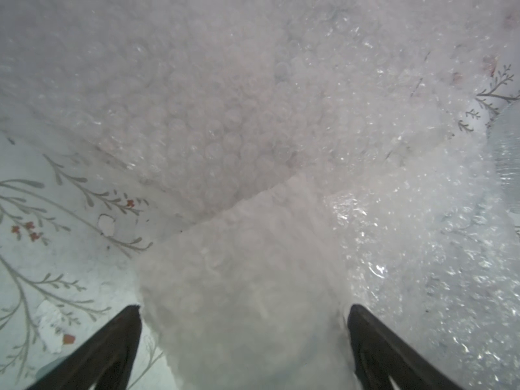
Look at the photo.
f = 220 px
Which way should I jog the tool to line it up with the bubble wrap located at x=430, y=242, left or right? -> right
How far must you still advance to be level with the bubble wrap located at x=430, y=242? In meters, please. -> 0.057 meters
